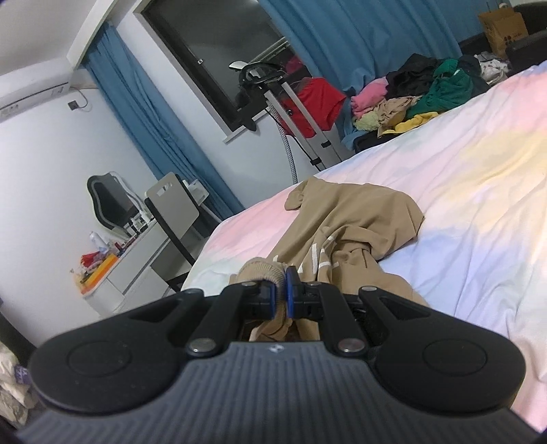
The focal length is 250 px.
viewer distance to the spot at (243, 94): 66.8 inches
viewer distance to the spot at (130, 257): 45.8 inches
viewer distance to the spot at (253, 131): 66.3 inches
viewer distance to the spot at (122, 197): 62.6 inches
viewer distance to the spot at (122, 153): 68.3 inches
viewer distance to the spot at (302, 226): 16.4 inches
